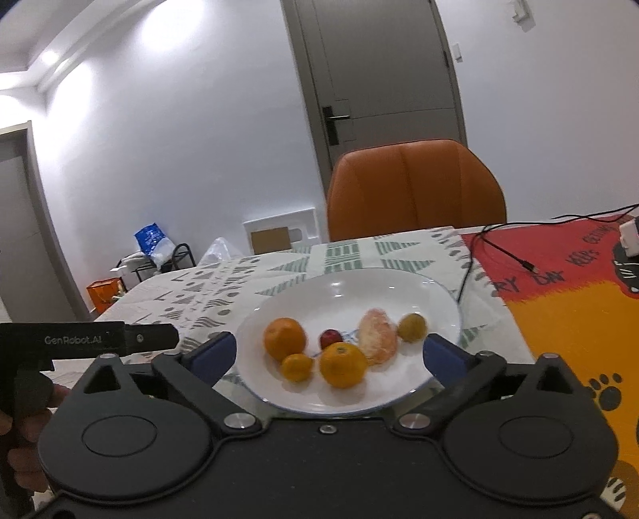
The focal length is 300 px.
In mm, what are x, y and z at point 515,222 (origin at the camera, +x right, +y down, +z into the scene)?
(357, -78, 484)

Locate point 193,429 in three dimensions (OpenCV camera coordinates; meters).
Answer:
(-0.028, 0.034, 0.050)

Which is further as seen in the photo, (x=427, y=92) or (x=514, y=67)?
(x=427, y=92)

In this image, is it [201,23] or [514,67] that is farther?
[201,23]

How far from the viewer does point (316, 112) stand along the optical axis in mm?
1526

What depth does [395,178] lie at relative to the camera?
75.0cm

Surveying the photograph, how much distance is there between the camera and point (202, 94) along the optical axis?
59.28 inches

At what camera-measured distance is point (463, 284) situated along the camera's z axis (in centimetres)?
31.1

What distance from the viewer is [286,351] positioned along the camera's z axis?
25.8 cm

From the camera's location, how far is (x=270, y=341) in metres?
0.26

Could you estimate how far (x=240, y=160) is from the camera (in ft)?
5.49

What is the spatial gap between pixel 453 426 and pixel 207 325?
360 millimetres

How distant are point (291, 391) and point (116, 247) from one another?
245.3 cm

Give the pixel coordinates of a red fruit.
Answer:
[330, 338]

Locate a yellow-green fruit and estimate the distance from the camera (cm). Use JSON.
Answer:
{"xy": [412, 326], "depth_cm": 24.8}

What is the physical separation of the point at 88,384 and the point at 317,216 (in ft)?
5.69

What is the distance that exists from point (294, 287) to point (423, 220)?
53.6 cm

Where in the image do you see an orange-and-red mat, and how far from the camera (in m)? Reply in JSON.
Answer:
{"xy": [559, 304], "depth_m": 0.260}

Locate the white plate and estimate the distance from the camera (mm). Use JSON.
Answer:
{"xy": [443, 296], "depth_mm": 263}

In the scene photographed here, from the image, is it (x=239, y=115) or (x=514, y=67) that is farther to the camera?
(x=239, y=115)

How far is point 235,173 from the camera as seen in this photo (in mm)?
1707

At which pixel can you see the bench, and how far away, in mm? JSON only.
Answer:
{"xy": [280, 272], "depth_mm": 480}
